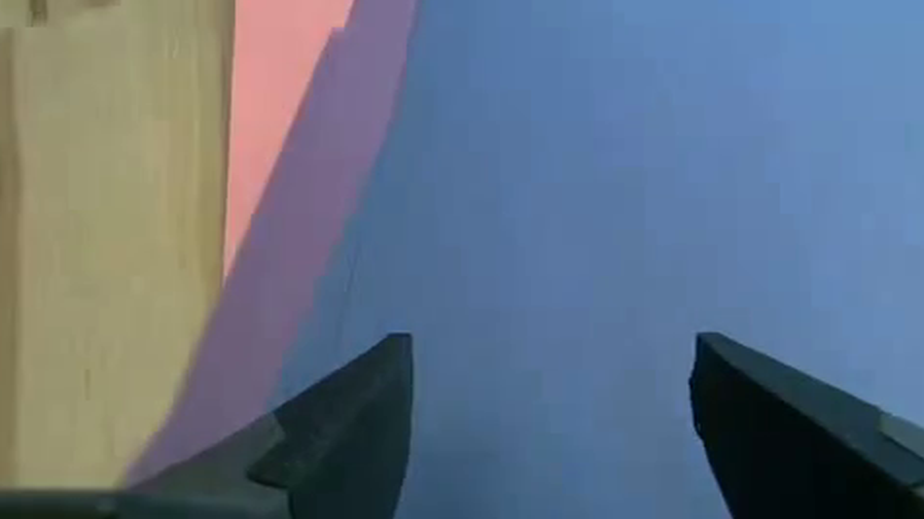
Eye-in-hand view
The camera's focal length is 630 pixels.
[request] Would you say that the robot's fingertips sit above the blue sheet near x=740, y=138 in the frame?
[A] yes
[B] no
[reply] B
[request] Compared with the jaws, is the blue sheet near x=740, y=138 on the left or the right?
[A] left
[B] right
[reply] B
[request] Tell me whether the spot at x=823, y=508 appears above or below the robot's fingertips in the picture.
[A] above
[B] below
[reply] B
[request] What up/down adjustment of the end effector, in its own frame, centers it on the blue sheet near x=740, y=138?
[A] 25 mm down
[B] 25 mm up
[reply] B
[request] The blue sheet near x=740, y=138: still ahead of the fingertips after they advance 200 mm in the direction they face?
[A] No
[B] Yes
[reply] A
